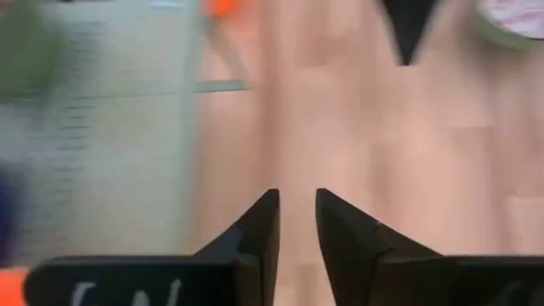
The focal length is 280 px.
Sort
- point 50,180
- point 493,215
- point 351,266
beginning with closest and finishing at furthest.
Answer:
1. point 351,266
2. point 493,215
3. point 50,180

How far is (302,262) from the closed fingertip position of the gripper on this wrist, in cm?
21.7

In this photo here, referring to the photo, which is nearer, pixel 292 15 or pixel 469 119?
pixel 469 119

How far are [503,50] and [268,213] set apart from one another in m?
0.398

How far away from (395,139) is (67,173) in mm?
419

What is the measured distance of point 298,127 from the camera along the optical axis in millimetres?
337

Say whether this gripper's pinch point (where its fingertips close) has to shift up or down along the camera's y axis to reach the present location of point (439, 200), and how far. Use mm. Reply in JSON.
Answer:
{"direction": "down", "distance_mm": 29}

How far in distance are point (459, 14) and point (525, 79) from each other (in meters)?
0.110

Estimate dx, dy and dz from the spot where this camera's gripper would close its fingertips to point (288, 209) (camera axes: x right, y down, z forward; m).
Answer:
(0.006, 0.042, 0.207)

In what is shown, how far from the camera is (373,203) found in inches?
12.08

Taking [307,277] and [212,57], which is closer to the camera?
[307,277]

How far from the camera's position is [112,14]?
1.345 ft

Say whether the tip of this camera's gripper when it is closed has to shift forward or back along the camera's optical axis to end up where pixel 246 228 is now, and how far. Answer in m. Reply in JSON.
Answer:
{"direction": "back", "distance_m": 0.037}

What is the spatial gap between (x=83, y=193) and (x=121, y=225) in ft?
0.231

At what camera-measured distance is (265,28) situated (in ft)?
1.222

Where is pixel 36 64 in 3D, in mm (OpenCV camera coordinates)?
(-352, -137, 404)

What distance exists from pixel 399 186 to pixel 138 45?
0.395 metres

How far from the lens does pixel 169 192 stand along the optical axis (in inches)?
13.31

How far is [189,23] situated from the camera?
15.32 inches

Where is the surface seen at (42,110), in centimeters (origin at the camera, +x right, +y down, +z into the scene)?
(-32.9, -6.6, 38.7)

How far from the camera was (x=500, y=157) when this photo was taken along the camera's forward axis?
301mm

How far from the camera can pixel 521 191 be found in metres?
0.291

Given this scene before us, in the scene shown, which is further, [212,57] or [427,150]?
[212,57]

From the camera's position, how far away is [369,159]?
31.8 cm

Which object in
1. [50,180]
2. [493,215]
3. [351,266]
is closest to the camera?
[351,266]

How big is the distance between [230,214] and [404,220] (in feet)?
0.638

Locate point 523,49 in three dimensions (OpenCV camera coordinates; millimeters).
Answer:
(295, -126, 324)
